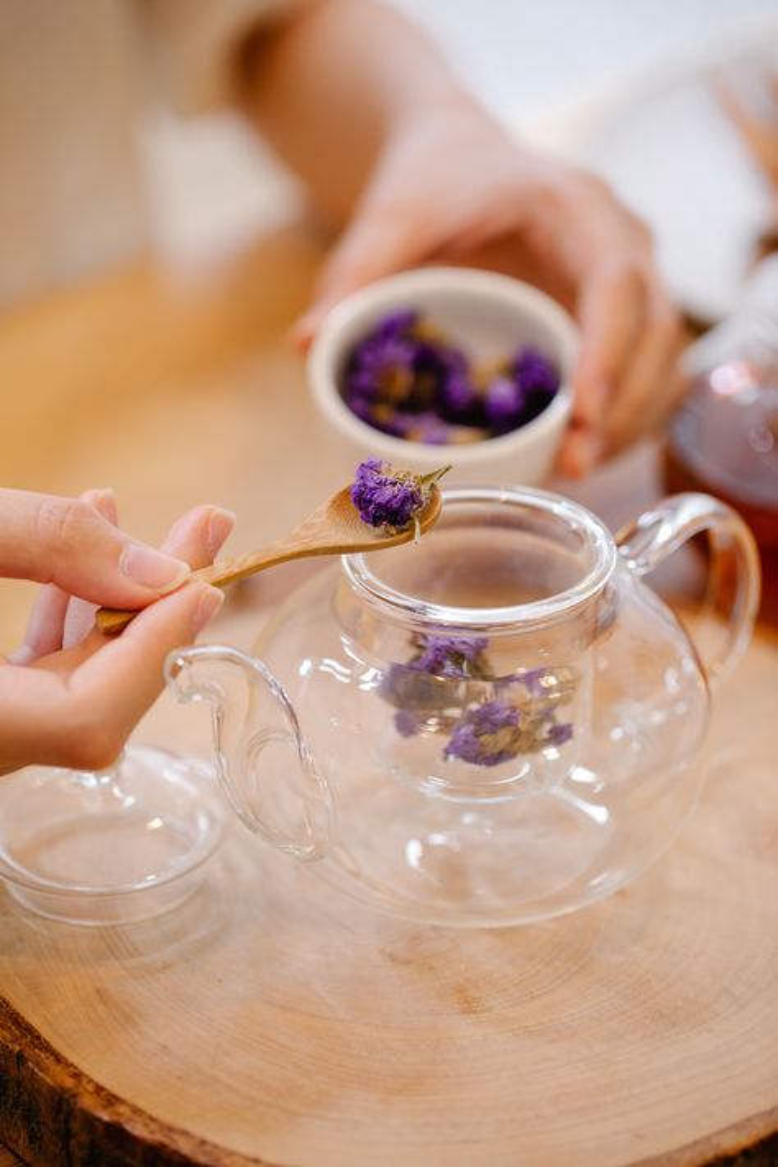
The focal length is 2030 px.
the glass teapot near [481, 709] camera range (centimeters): 52.8
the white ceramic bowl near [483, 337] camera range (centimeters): 69.9
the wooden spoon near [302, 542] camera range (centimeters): 51.5
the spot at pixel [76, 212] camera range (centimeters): 86.1
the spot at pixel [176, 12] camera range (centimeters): 81.7
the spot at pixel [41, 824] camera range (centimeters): 56.0
